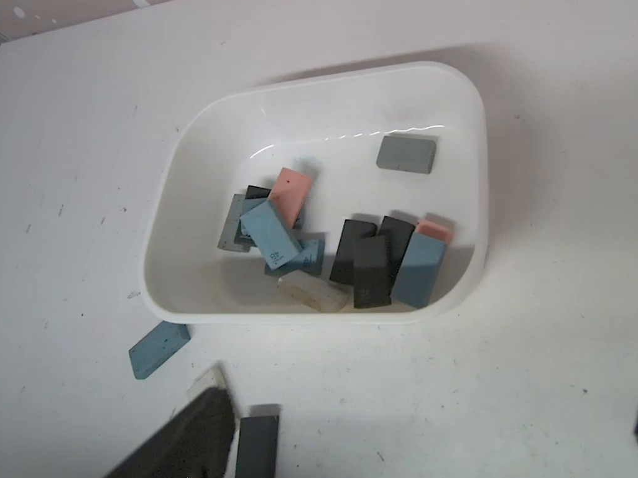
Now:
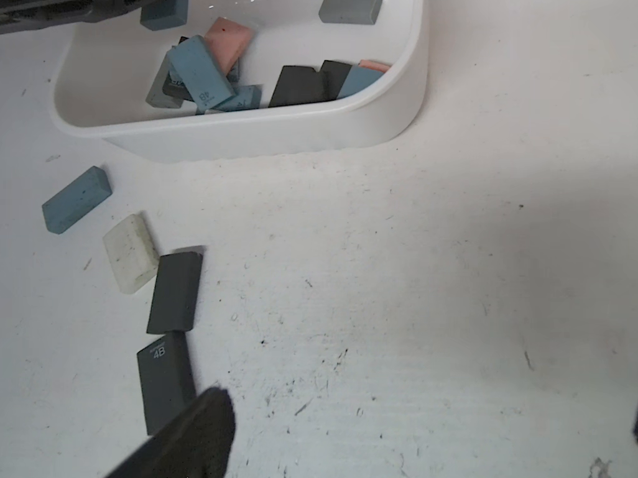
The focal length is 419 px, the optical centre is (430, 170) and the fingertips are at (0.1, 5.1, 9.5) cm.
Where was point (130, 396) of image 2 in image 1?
out of view
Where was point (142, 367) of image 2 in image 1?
out of view
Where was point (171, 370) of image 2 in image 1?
out of view
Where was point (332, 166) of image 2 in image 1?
[396, 328]
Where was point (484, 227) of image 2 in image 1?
[548, 411]
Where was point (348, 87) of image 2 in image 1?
[411, 258]
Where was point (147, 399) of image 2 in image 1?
out of view
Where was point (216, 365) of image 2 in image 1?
out of view
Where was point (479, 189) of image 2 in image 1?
[542, 368]
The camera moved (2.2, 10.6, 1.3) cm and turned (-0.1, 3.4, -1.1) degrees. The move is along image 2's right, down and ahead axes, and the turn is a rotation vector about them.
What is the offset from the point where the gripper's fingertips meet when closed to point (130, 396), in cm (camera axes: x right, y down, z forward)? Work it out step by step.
Same point in image 1: out of view, so can't triangulate
Depth ≈ 24.7 cm
Right of the camera ≈ -17.8 cm
Down from the camera ≈ 12.4 cm
Offset = (right, down, depth) - fingertips = (-17.8, 12.4, 24.7) - (0.1, 5.1, 9.5) = (-17.9, 7.3, 15.2) cm
If I closed now, would that point be between the fingertips? no
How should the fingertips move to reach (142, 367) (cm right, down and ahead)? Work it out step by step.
Same point in image 1: out of view, so can't triangulate
Depth ≈ 24.1 cm
Right of the camera ≈ -16.6 cm
Down from the camera ≈ 10.6 cm
Offset = (right, down, depth) - fingertips = (-16.6, 10.6, 24.1) - (0.1, 5.1, 9.5) = (-16.7, 5.5, 14.6) cm
If I closed now, would that point be between the fingertips? no
